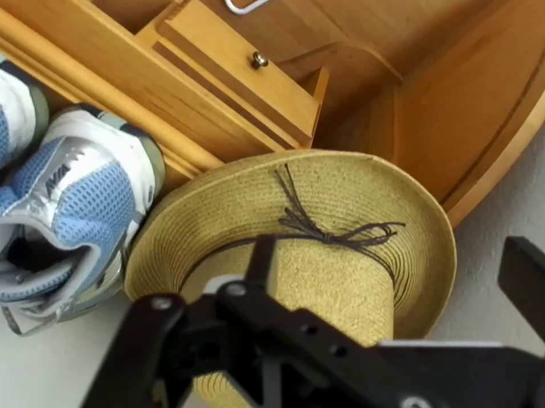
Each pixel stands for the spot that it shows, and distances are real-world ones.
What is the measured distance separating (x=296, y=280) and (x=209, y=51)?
0.302 m

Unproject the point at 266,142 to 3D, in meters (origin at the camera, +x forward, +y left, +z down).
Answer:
(0.378, 0.005, -0.056)

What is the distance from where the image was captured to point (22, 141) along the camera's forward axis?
0.929 feet

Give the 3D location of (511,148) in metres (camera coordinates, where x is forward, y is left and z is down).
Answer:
(0.388, -0.233, -0.054)

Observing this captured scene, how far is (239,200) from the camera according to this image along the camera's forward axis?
34.5 cm

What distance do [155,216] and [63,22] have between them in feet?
0.521

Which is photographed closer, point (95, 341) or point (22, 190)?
point (22, 190)

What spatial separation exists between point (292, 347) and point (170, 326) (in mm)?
32

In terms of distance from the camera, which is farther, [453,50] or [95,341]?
[453,50]

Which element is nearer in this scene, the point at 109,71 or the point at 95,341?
the point at 109,71

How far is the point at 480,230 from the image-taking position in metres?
0.473

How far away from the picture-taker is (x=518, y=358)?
0.287 feet

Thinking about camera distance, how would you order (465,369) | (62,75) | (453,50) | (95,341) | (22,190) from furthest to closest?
(453,50)
(95,341)
(62,75)
(22,190)
(465,369)

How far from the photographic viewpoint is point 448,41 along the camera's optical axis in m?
0.611

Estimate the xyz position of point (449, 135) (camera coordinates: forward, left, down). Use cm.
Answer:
(47.3, -20.8, -8.1)

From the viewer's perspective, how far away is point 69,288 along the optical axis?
0.309 meters

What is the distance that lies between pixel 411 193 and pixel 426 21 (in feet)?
1.278

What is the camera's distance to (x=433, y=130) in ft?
1.668

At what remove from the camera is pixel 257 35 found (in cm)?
68.5

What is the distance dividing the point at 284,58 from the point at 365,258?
0.471m

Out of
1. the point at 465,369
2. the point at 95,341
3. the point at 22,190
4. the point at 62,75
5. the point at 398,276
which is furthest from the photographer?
the point at 95,341

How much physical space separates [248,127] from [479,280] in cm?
29.6

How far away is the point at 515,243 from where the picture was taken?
0.463 feet
